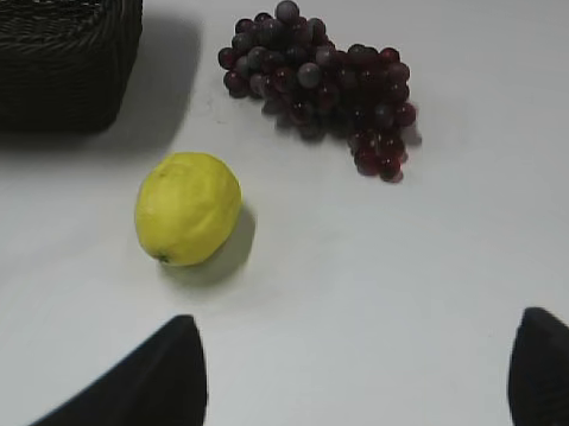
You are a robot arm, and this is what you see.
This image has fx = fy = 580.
Gripper pointing at the grape near (317,89) with under 50 millimeters of offset from its axis?
=> Yes.
gripper has to go left to reach the black basket near (57,48)?
=> Yes.
How much reach is still needed along the approach axis to get level with the grape near (317,89), in millimeters? Number only.
=> 370
